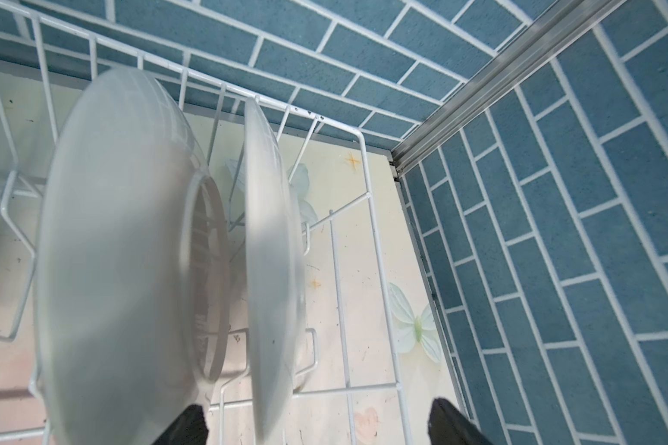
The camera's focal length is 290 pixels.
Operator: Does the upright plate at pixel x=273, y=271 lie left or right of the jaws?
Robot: left
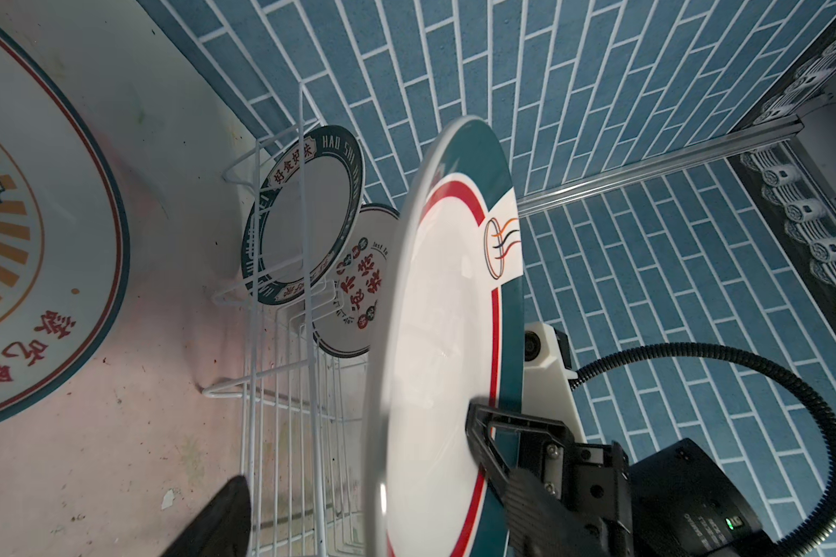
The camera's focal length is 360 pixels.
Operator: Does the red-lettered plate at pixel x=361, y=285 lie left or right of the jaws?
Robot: left
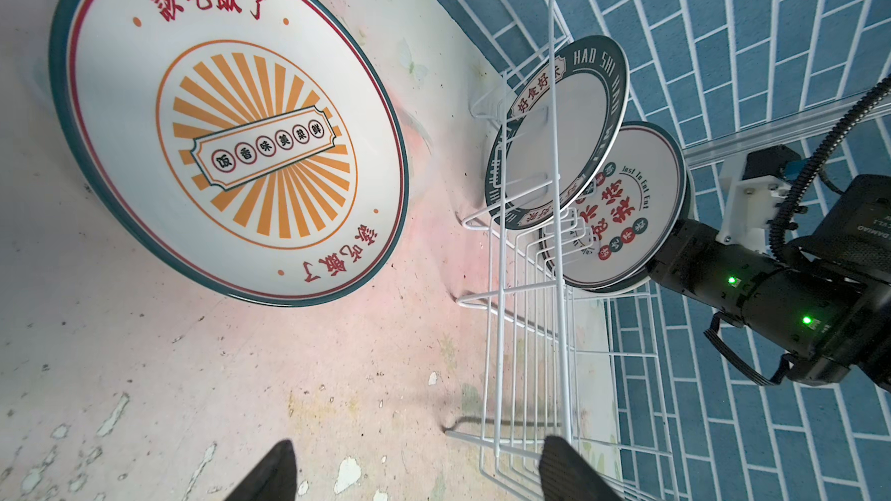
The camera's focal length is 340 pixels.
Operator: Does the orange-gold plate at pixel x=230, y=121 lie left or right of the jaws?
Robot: left
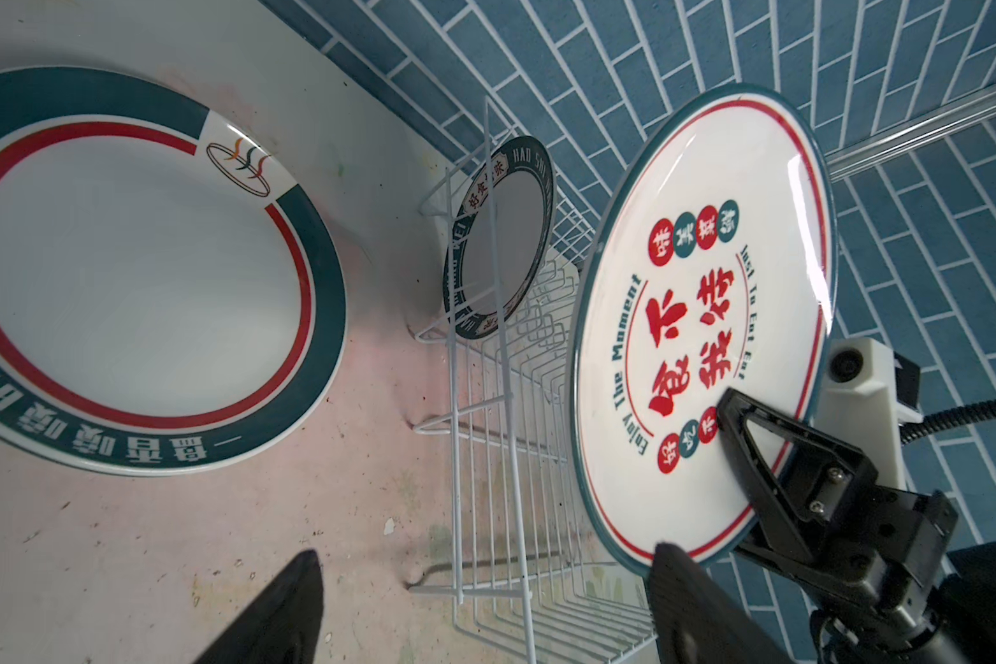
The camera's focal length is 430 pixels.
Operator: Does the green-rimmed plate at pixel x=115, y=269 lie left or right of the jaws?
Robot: left
